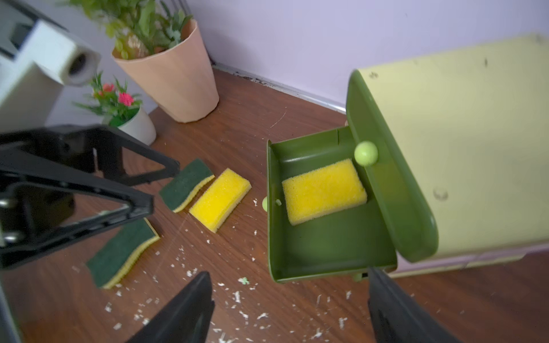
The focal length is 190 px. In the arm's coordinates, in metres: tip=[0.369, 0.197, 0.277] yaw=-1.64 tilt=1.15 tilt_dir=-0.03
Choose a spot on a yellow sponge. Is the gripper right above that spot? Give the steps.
Yellow sponge: at (324, 191)
Where the gripper would land: (297, 319)
Error right in the picture: about 0.052 m
Error up in the picture: about 0.145 m
Picture right, in the arm's axes = (cos(yaw), sin(yaw)) = (cos(-1.64), sin(-1.64)) = (-0.069, -0.998)
Picture up, in the arm's axes = (-sin(yaw), cos(yaw)) = (0.998, -0.069)
Move = error right * picture right + error up * picture up = 0.052 * (-0.069, -0.998) + 0.145 * (0.998, -0.069) = (0.141, -0.062) m
Target = tip + move = (0.369, 0.197) + (0.141, -0.062) = (0.510, 0.135) m
Length of the move = sqrt(0.141^2 + (-0.062)^2) = 0.154 m
Lined up (within 0.02 m)? 0.154 >= 0.02, so no
